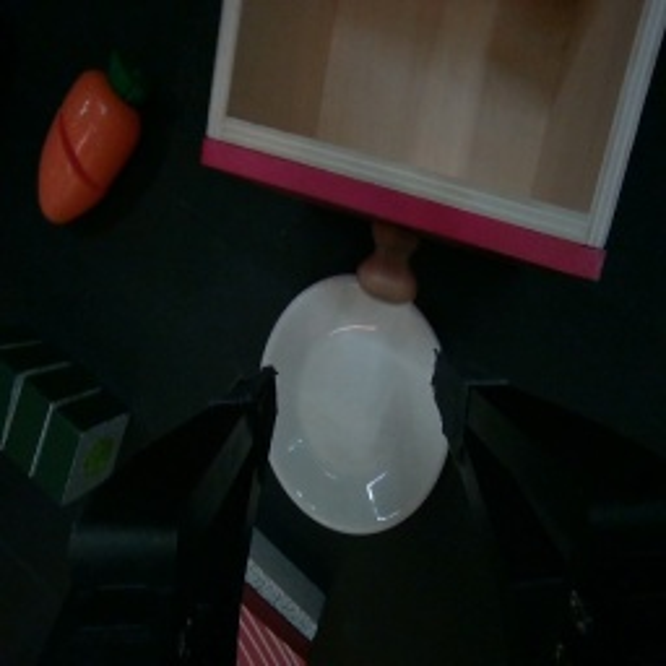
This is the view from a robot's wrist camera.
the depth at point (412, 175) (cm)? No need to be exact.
around 11 centimeters
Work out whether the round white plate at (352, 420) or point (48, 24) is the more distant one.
point (48, 24)
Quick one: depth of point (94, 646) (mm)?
around 64 millimeters
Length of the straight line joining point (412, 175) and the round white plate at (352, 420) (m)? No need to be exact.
around 0.12 meters
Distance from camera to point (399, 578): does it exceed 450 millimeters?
no
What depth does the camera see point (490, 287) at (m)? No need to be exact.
around 0.19 meters
